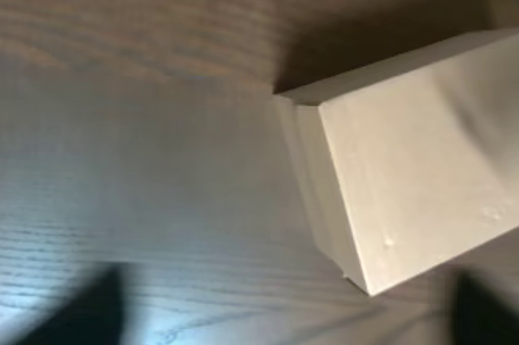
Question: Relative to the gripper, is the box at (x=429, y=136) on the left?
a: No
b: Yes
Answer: a

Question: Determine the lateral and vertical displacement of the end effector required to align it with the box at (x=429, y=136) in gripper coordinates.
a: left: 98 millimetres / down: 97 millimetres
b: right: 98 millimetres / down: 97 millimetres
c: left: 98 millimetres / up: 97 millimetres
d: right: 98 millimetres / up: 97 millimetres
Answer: b

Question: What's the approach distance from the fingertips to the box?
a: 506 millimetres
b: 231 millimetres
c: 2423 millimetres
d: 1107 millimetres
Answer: b

